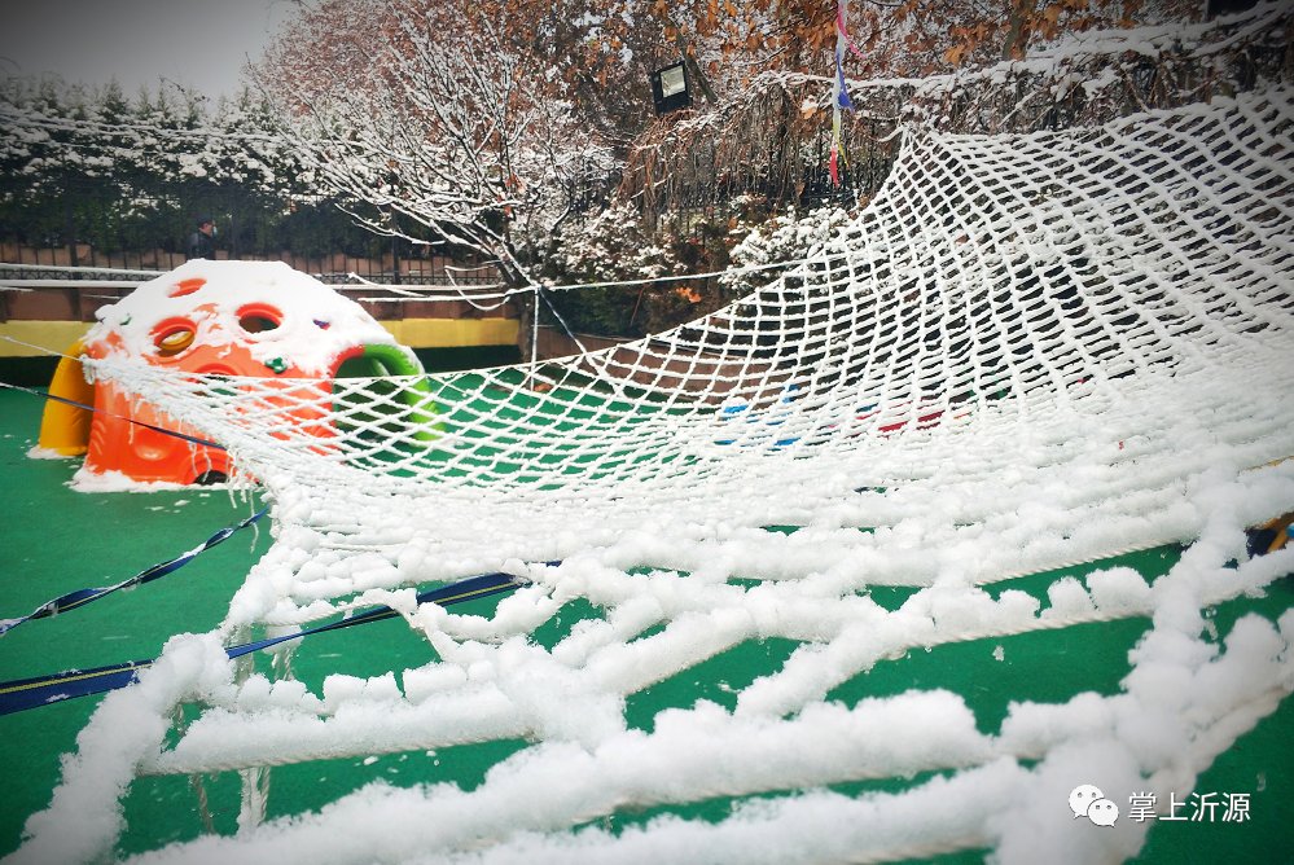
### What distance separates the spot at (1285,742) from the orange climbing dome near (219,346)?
That's roughly 457 centimetres.

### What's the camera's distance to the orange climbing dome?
It's 439 centimetres away.

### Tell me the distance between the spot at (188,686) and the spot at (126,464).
It's about 323 centimetres.

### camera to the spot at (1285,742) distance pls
Maybe 239 centimetres.

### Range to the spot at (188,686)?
172 centimetres or so.

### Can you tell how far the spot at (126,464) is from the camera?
Approximately 442 centimetres.

